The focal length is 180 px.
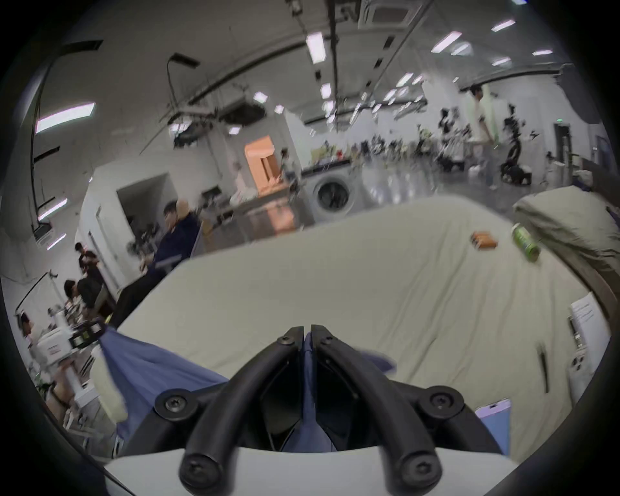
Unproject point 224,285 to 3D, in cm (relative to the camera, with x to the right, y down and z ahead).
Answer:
(-37.8, 16.2, 74.3)

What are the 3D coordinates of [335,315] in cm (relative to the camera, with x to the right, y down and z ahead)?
(6.2, 16.6, 43.5)

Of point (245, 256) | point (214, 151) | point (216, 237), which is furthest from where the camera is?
point (214, 151)

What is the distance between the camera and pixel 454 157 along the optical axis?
3.17 metres

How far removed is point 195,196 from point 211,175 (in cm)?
127.2

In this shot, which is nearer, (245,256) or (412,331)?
(412,331)

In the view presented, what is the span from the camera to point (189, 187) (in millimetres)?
4962

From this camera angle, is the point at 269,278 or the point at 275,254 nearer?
the point at 269,278

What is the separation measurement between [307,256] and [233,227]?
4.85 m

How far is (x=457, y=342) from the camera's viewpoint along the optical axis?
0.812 ft

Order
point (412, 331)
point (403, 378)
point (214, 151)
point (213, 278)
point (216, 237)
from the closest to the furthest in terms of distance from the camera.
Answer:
point (403, 378) < point (412, 331) < point (213, 278) < point (216, 237) < point (214, 151)

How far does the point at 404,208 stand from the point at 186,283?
1.26 metres

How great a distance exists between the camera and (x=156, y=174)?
3.81 m

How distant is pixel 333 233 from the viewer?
0.86 m

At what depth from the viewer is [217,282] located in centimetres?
78.8

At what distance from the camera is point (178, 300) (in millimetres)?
743

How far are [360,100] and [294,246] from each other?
8474 mm

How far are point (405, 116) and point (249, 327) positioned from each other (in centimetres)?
891.6

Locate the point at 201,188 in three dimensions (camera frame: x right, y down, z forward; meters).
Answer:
(-3.777, -2.101, 5.463)

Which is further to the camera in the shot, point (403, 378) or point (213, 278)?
point (213, 278)

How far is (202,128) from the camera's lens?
4666 millimetres

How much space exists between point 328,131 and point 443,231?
795.1 cm

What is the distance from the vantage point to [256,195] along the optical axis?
2.24 meters
